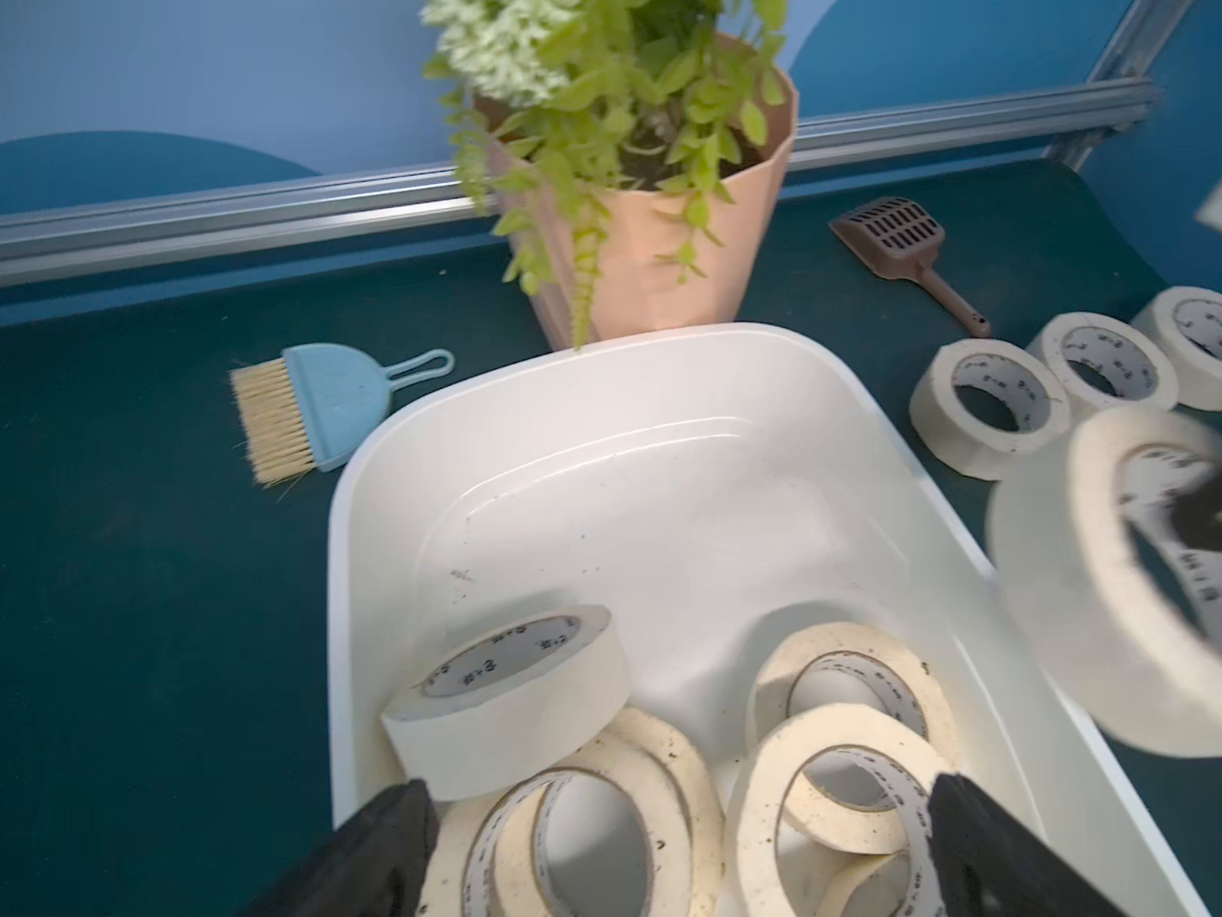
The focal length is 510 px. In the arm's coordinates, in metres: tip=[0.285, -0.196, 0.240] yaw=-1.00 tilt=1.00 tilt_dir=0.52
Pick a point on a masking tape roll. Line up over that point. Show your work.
Masking tape roll: pixel (520, 695)
Where the gripper would land: (657, 786)
Error right in the image ≈ -0.059 m
Error up in the image ≈ 0.031 m
Image right, in the arm's axes = (cos(yaw), sin(yaw)) = (cos(-1.00), sin(-1.00)) = (0.540, -0.841)
Image up, in the arm's axes = (-sin(yaw), cos(yaw)) = (0.841, 0.540)
Move = error right × image right + error up × image up = -0.059 × (0.540, -0.841) + 0.031 × (0.841, 0.540) = (-0.006, 0.066) m
Target = tip + move = (0.285, -0.196) + (-0.006, 0.066) = (0.279, -0.130) m
Distance to move = √((-0.006)² + 0.066²) = 0.066 m
Lined up before the move (within 0.02 m)? 0.066 ≥ 0.02, so no
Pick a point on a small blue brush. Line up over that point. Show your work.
Small blue brush: pixel (311, 399)
Where the gripper would land: (657, 786)
Error right in the image ≈ -0.264 m
Error up in the image ≈ 0.238 m
Image right, in the arm's axes = (cos(yaw), sin(yaw)) = (cos(-1.00), sin(-1.00)) = (0.540, -0.841)
Image up, in the arm's axes = (-sin(yaw), cos(yaw)) = (0.841, 0.540)
Move = error right × image right + error up × image up = -0.264 × (0.540, -0.841) + 0.238 × (0.841, 0.540) = (0.058, 0.351) m
Target = tip + move = (0.285, -0.196) + (0.058, 0.351) = (0.343, 0.155) m
Distance to move = √(0.058² + 0.351²) = 0.356 m
Lined up before the move (within 0.02 m)? 0.356 ≥ 0.02, so no
